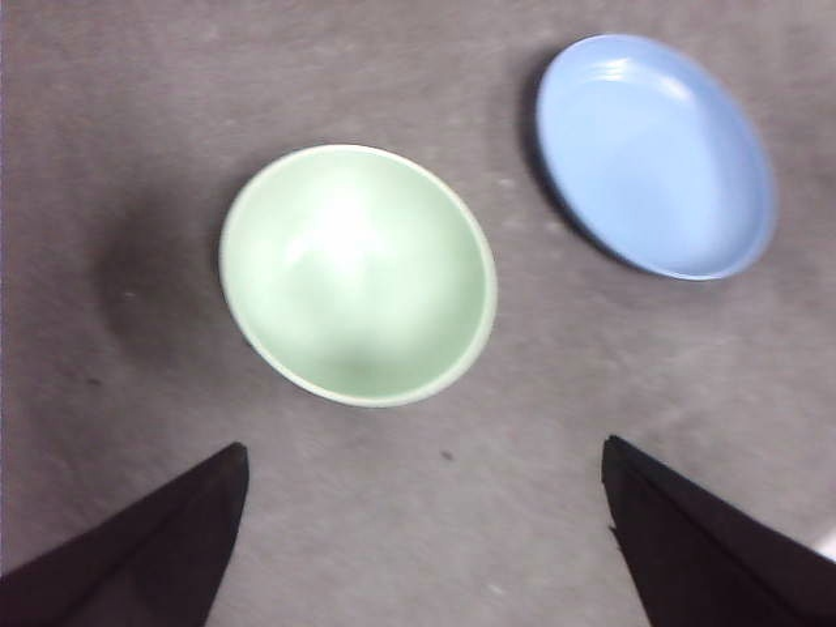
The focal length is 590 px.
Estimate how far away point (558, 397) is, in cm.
37.1
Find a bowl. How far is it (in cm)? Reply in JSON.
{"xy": [355, 273], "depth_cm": 34.9}
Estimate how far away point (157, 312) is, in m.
0.308
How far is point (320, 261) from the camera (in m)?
0.343
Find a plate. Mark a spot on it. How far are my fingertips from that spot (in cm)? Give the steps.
Where the fingertips would meet: at (432, 456), depth ≈ 12.3 cm
Plate: at (653, 156), depth ≈ 45.9 cm
Ahead = object depth - fingertip depth = 45.9 - 12.3 = 33.6 cm
Right of the fingertips ≈ 17.3 cm
Down from the fingertips ≈ -15.2 cm
Distance = sqrt(ahead^2 + right^2 + down^2) = sqrt(33.6^2 + 17.3^2 + (-15.2)^2) = 40.7 cm
